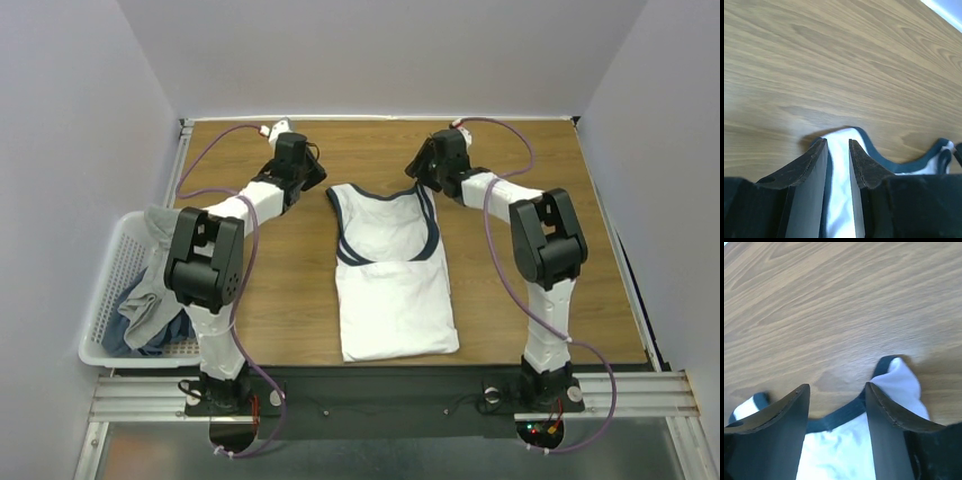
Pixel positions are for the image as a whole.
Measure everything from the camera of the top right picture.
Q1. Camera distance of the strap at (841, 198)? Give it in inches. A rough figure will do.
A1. Its depth is about 9in.

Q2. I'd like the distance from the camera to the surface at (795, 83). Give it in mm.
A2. Approximately 223mm.

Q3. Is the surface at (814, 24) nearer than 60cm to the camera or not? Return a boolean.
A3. True

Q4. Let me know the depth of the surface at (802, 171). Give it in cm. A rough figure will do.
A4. 9cm from the camera.

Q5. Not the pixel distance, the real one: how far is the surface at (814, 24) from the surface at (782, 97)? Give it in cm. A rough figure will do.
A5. Somewhere around 10cm.

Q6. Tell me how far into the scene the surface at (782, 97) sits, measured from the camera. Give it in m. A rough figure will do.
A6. Looks like 0.22m.

